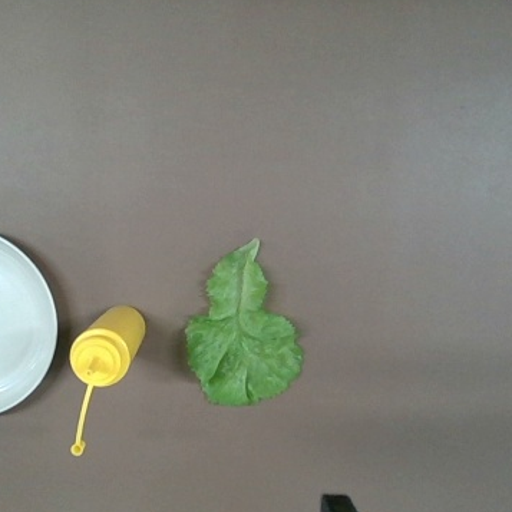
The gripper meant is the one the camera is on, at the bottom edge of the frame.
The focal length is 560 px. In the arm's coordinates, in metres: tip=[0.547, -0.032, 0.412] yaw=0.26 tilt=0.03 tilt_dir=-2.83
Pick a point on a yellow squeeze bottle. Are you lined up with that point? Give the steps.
Yellow squeeze bottle: at (102, 353)
Going straight down, the gripper lands at: (197, 316)
Gap right in the image: about -0.069 m
Gap up in the image: about -0.007 m
Image right, in the arm's axes = (cos(yaw), sin(yaw)) = (cos(0.26), sin(0.26)) = (0.966, 0.257)
Image up, in the arm's axes = (-sin(yaw), cos(yaw)) = (-0.257, 0.966)
Move = gap right * image right + gap up * image up = -0.069 * (0.966, 0.257) + (-0.007) * (-0.257, 0.966) = (-0.065, -0.024) m
New position = tip + move = (0.547, -0.032) + (-0.065, -0.024) = (0.482, -0.056) m
Length of the move = sqrt((-0.065)^2 + (-0.024)^2) = 0.069 m
Lined up (within 0.02 m)? 0.069 >= 0.02, so no
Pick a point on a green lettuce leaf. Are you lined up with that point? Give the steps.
Green lettuce leaf: at (245, 356)
Going straight down, the gripper lands at: (197, 316)
Gap right in the image: about 0.049 m
Gap up in the image: about -0.041 m
Image right, in the arm's axes = (cos(yaw), sin(yaw)) = (cos(0.26), sin(0.26)) = (0.966, 0.257)
Image up, in the arm's axes = (-sin(yaw), cos(yaw)) = (-0.257, 0.966)
Move = gap right * image right + gap up * image up = 0.049 * (0.966, 0.257) + (-0.041) * (-0.257, 0.966) = (0.058, -0.027) m
New position = tip + move = (0.547, -0.032) + (0.058, -0.027) = (0.605, -0.059) m
Length of the move = sqrt(0.058^2 + (-0.027)^2) = 0.064 m
Lined up (within 0.02 m)? 0.064 >= 0.02, so no
